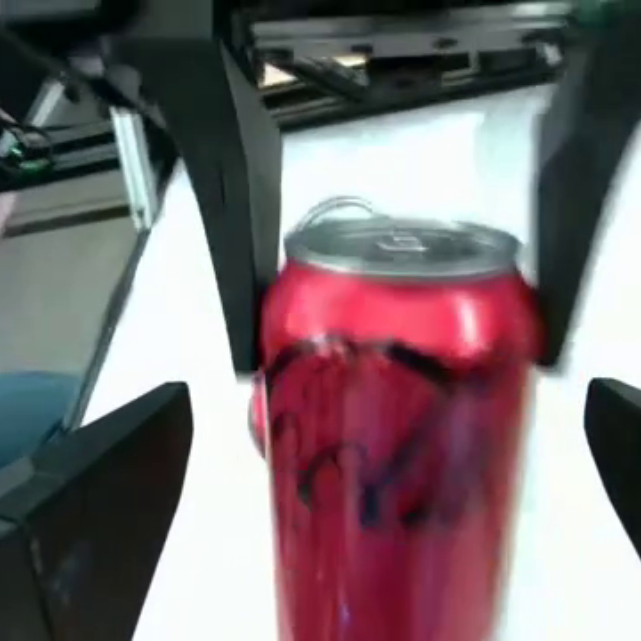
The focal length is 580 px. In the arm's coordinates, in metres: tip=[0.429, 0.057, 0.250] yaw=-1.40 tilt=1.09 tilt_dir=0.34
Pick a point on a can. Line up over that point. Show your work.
Can: pixel (394, 410)
Going straight down, the gripper lands at: (400, 443)
Gap right in the image ~ 0.001 m
Gap up in the image ~ 0.005 m
Image right, in the arm's axes = (cos(yaw), sin(yaw)) = (cos(-1.40), sin(-1.40)) = (0.170, -0.985)
Image up, in the arm's axes = (-sin(yaw), cos(yaw)) = (0.985, 0.170)
Move = gap right * image right + gap up * image up = 0.001 * (0.170, -0.985) + 0.005 * (0.985, 0.170) = (0.005, 0.000) m
Target = tip + move = (0.429, 0.057) + (0.005, 0.000) = (0.434, 0.057) m
Length of the move = sqrt(0.005**2 + 0.000**2) = 0.005 m
Lined up before moving (within 0.02 m)? 0.005 < 0.02, so yes
